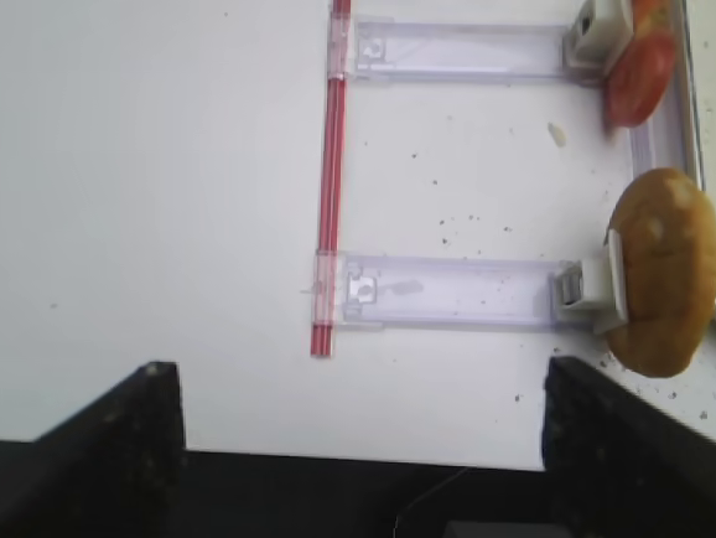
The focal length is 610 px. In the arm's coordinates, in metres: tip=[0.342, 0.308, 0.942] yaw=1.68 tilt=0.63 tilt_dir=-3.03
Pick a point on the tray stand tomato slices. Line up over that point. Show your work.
Tray stand tomato slices: at (641, 74)
Going straight down, the gripper lands at: (358, 414)
Gap right in the picture ~ 0.135 m
Gap up in the picture ~ 0.155 m
Picture right, in the arm's axes = (cos(yaw), sin(yaw)) = (cos(1.68), sin(1.68)) = (-0.109, 0.994)
Picture up, in the arm's axes = (-sin(yaw), cos(yaw)) = (-0.994, -0.109)
Move = gap right * picture right + gap up * picture up = 0.135 * (-0.109, 0.994) + 0.155 * (-0.994, -0.109) = (-0.169, 0.117) m
New position = tip + move = (0.342, 0.308) + (-0.169, 0.117) = (0.173, 0.425) m
Length of the move = sqrt((-0.169)**2 + 0.117**2) = 0.206 m
Lined up to begin with (within 0.02 m)? 0.206 >= 0.02, so no
